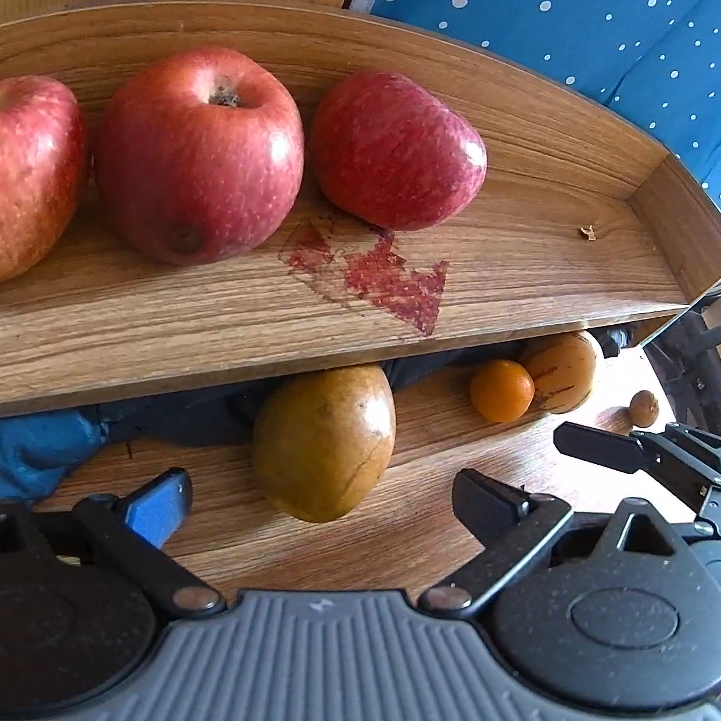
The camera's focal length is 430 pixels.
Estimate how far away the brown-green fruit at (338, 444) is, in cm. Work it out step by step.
Physical size ≈ 5.3 cm
Endpoints: (251, 457), (395, 436)
Size in pixels = √((395 − 251)² + (457 − 436)²) = 146 px
Depth = focal length × physical size / size in pixels = 430 × 5.3 / 146 = 15.6 cm
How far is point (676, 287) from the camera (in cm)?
24.6
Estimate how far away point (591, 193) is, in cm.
25.3
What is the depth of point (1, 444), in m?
0.111
